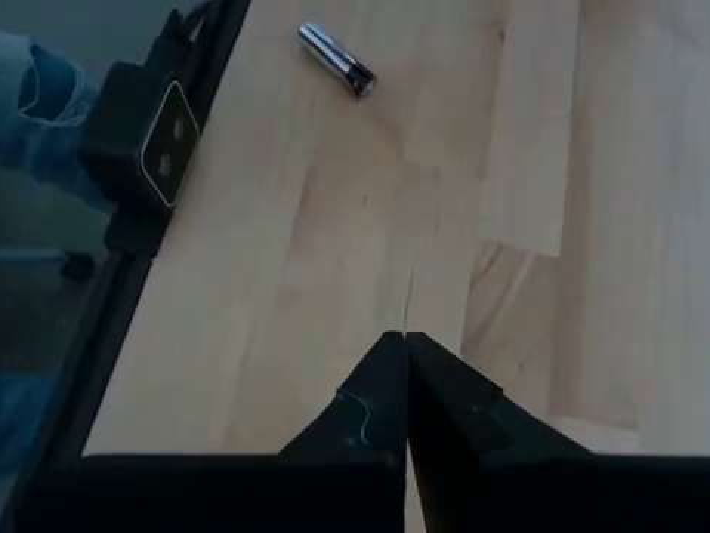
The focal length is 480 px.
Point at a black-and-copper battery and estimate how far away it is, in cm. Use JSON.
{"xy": [343, 65], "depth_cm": 25.3}
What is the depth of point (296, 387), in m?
0.210
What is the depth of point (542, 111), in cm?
27.2
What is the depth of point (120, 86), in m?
0.180
